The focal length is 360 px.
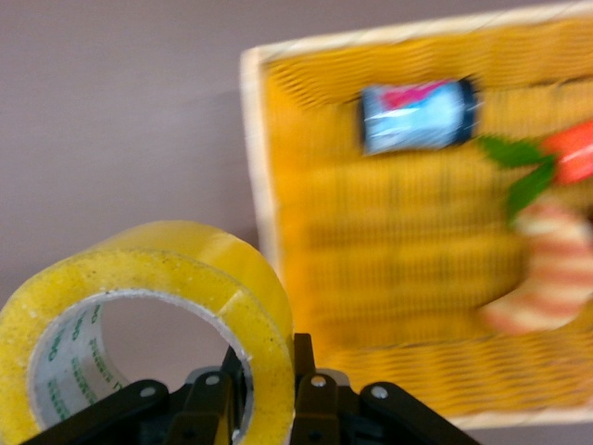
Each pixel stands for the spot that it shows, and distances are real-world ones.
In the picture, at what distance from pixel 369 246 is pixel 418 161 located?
8.2 centimetres

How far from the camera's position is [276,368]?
0.12 m

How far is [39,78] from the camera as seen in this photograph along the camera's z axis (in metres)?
0.30

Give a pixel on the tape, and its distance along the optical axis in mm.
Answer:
(185,297), 122 mm

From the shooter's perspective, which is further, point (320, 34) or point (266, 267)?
point (320, 34)

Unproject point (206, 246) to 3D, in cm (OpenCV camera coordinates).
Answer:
(-3.5, 0.8, 13.7)

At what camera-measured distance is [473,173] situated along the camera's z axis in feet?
0.98

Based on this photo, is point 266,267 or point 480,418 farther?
point 480,418

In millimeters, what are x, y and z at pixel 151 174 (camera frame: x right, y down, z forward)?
(-127, -42, 307)

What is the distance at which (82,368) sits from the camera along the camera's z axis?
0.15m

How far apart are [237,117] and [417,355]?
259 millimetres

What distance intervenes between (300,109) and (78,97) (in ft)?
0.62

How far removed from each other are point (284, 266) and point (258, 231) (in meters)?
0.07

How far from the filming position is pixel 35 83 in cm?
29.8

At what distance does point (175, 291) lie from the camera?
0.396ft

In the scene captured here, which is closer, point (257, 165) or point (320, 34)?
point (257, 165)

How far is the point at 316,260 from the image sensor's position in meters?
0.31

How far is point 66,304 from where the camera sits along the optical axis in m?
0.12
